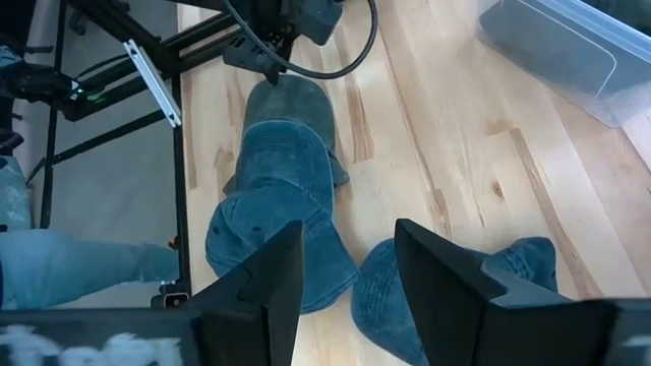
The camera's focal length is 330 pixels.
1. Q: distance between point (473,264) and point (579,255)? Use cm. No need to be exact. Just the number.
37
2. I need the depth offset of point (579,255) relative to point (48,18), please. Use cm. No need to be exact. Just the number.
-216
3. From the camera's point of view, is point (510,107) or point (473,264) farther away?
point (510,107)
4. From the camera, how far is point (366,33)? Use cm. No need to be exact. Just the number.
51
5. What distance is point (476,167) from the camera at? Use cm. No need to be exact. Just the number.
41
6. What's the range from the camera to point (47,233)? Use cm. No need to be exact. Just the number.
77
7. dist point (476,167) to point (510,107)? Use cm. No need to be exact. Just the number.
9
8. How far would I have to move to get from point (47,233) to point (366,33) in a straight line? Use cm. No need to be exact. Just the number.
84
